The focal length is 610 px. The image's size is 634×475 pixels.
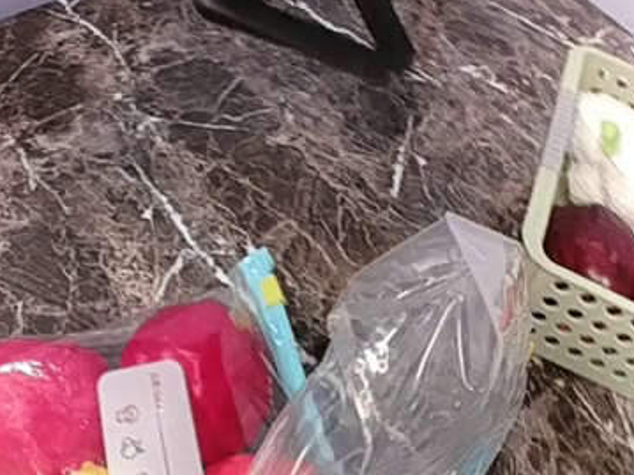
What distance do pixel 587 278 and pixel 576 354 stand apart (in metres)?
0.049

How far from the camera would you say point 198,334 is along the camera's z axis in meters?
0.245

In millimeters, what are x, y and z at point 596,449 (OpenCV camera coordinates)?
(157, 113, 298)

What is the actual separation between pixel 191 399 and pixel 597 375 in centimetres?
22.5

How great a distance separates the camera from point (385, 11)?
19.7 centimetres

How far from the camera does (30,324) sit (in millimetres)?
316

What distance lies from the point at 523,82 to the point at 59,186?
0.378 m

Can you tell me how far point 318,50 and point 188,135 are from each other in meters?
0.236

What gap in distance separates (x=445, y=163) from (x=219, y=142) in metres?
0.158

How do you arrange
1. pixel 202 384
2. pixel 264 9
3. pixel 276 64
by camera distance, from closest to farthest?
pixel 264 9, pixel 202 384, pixel 276 64

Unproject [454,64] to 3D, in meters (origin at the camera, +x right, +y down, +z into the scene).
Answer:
(0.118, -0.146, 0.492)

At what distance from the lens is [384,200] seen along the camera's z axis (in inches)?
15.45

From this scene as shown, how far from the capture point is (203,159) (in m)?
0.402

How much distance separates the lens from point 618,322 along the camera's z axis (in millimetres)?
271

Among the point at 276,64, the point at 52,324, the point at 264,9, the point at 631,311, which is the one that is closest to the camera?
the point at 264,9

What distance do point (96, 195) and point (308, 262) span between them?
0.480 ft

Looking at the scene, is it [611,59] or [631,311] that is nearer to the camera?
[631,311]

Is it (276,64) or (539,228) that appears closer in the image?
(539,228)

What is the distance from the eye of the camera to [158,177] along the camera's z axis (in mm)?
389

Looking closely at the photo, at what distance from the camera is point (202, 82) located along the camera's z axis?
453 millimetres

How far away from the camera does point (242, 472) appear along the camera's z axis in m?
0.218

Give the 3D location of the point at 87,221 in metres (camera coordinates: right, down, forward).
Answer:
(-0.144, -0.011, 0.363)

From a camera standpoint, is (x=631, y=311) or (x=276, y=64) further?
(x=276, y=64)
